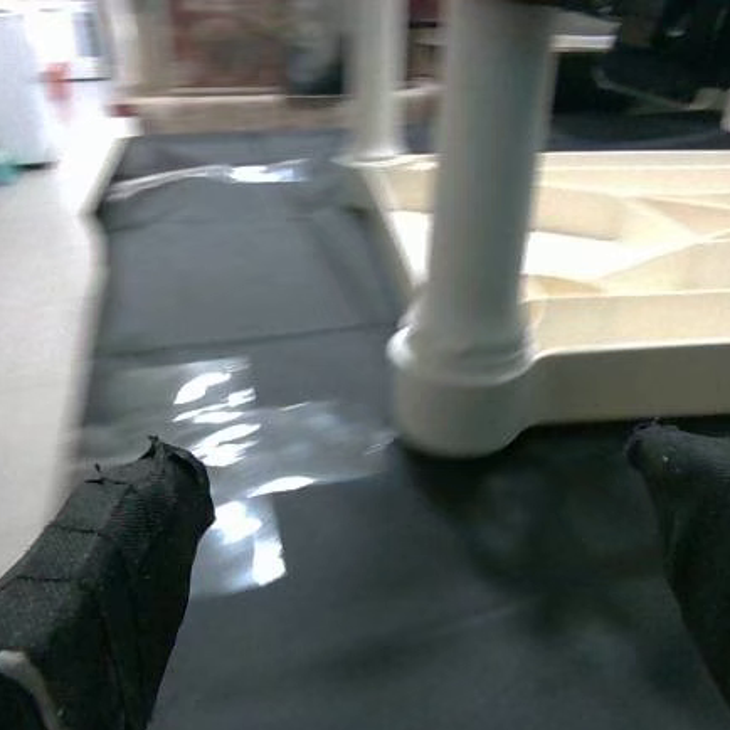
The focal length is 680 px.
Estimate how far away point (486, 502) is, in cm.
25.5
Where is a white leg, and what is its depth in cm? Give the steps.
Pixel: (384, 125)
Endpoints: (351, 81), (400, 81)
Span in the image = 400 − 351 = 49 px
Actual span ≈ 3.9 cm
Distance = focal length × actual span ÷ span in the image = 680 × 3.9 ÷ 49 = 54.1 cm
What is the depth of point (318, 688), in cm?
18.8
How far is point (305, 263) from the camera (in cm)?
46.1
